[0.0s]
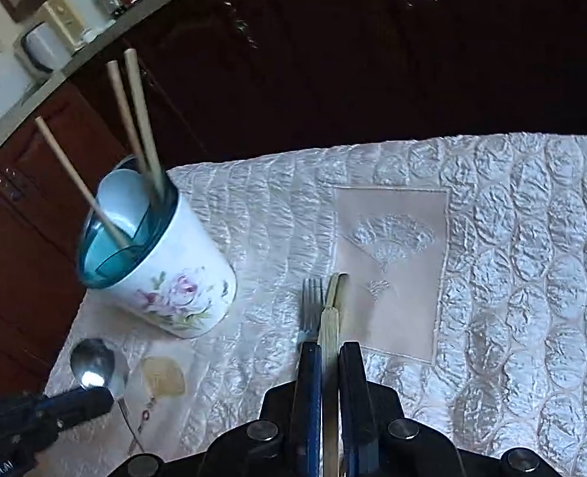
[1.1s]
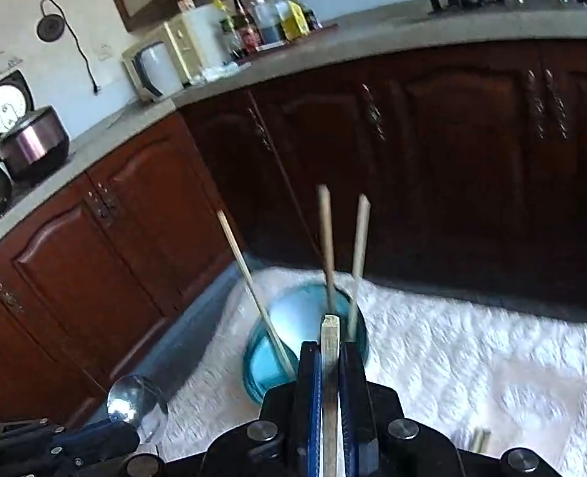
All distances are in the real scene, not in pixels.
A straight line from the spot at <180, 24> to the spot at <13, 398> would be 148 cm long.
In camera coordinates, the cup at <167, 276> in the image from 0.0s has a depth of 29 cm.
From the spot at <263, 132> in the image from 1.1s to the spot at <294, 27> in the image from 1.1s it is 42 cm.
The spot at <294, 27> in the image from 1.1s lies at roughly 121 cm from the camera.
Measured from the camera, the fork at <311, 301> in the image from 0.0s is 31 cm away.
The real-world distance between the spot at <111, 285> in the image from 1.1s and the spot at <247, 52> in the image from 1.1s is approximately 97 cm.
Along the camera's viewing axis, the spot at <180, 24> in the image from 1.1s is 130 cm out.
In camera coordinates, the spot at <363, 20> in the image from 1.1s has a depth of 119 cm.
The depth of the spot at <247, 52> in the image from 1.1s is 132 cm.
